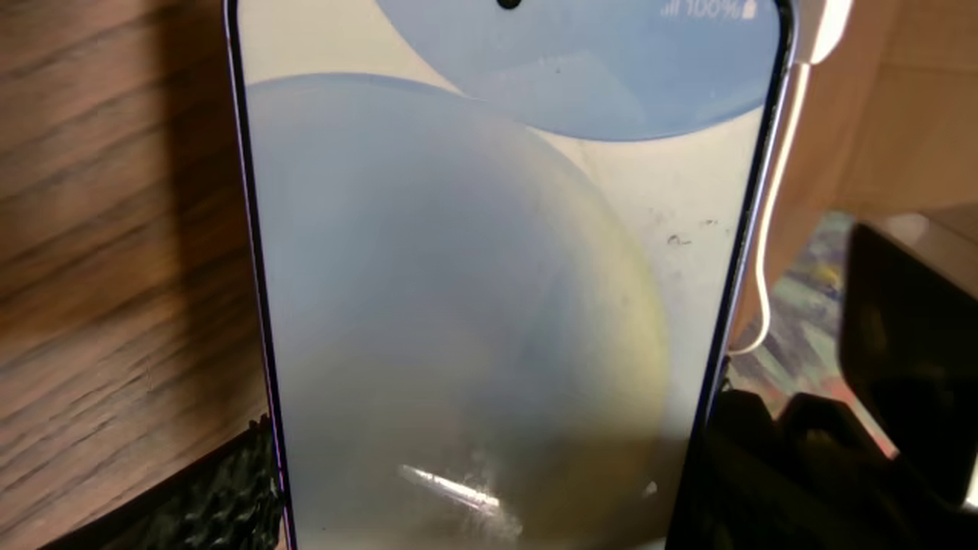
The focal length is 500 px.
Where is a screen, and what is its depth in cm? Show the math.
Position in the image: (505, 275)
Endpoints: (257, 275), (740, 275)
Span in pixels = 740 - 257 = 483 px
Real span ≈ 7.2 cm
Distance from the camera = focal length × real span / span in pixels = 500 × 7.2 / 483 = 7.5 cm
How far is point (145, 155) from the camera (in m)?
0.091
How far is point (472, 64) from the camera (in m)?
0.062
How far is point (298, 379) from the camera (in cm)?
7.8
